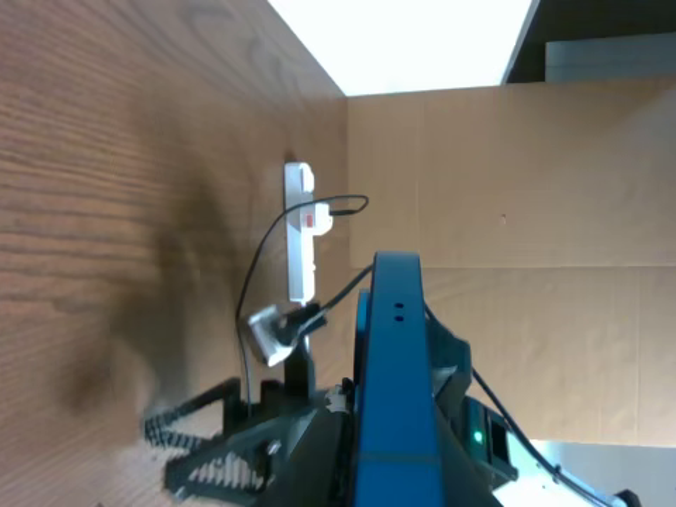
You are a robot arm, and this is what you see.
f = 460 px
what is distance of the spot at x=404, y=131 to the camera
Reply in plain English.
In this image, the depth of the spot at x=404, y=131 is roughly 105.2 centimetres.
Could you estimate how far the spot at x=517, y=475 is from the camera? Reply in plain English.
The distance from the camera to the spot at x=517, y=475 is 36.7 centimetres.
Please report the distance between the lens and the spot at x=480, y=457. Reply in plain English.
Measured from the camera, the spot at x=480, y=457 is 36.3 centimetres away.
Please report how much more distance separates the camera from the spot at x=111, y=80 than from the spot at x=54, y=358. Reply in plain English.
In this image, the spot at x=111, y=80 is behind the spot at x=54, y=358 by roughly 4.9 centimetres.
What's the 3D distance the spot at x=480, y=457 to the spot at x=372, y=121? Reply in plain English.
In the real scene, the spot at x=480, y=457 and the spot at x=372, y=121 are separated by 85.7 centimetres, point to point.
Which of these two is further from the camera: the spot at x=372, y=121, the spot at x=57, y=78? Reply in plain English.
Of the pair the spot at x=372, y=121 and the spot at x=57, y=78, the one farther out is the spot at x=372, y=121.
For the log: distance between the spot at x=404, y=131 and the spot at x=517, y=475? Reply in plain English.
As the crow flies, the spot at x=404, y=131 to the spot at x=517, y=475 is 83.0 centimetres.
